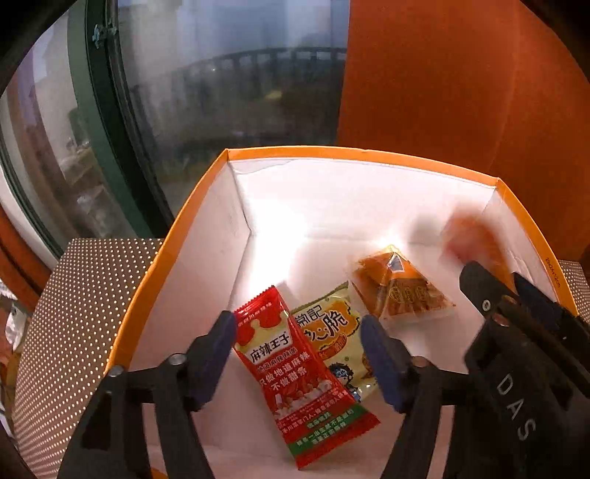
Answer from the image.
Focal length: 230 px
How far is point (183, 380) located from the orange-rimmed white box at (177, 235), in centimetres? Use a full sentence.

The distance from point (183, 380) to the orange-rimmed white box at (177, 235) is 8.4 cm.

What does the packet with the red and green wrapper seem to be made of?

Thin, shiny plastic film.

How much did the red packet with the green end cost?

Can't tell from the photo.

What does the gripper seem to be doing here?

It seems to be picking up or placing small snack packets in an open container.

